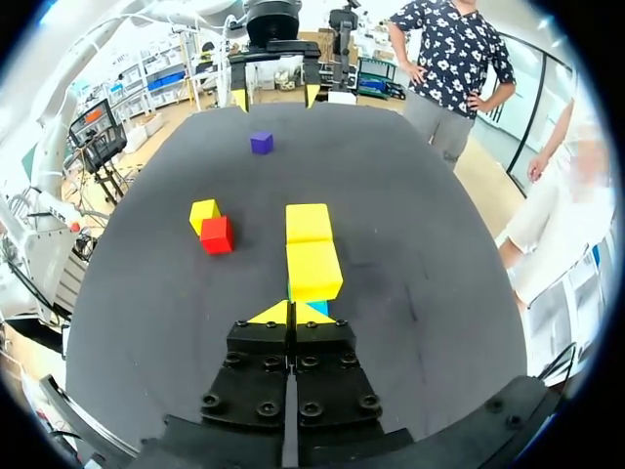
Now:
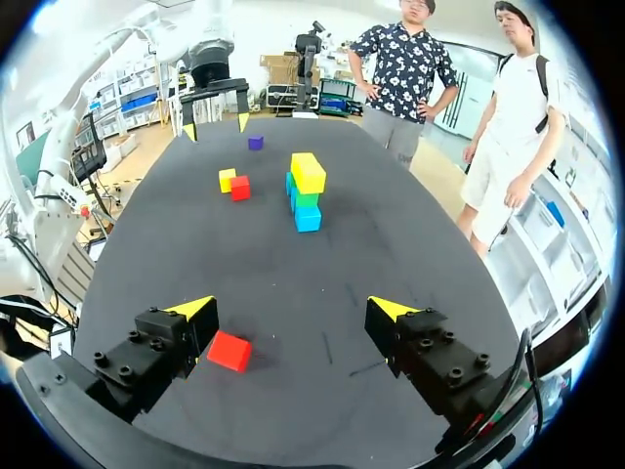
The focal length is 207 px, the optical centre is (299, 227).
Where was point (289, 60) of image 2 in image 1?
[324, 36]
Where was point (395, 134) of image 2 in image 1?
[442, 127]
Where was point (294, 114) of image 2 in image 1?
[330, 94]
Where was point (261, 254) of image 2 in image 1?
hidden
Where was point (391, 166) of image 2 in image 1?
[446, 189]
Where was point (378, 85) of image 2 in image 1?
[424, 67]
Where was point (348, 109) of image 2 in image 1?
[388, 91]
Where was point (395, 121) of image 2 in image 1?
[441, 112]
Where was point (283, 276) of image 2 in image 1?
hidden
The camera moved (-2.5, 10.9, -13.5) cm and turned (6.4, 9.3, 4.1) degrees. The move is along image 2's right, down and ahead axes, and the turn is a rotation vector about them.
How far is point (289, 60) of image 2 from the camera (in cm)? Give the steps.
Same point in image 1: (324, 36)
Lens distortion: too large to triangulate
Estimated depth ≈ 265.9 cm
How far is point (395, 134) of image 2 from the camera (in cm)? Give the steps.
Same point in image 1: (442, 127)
Lens distortion: too large to triangulate
Estimated depth ≈ 102.8 cm
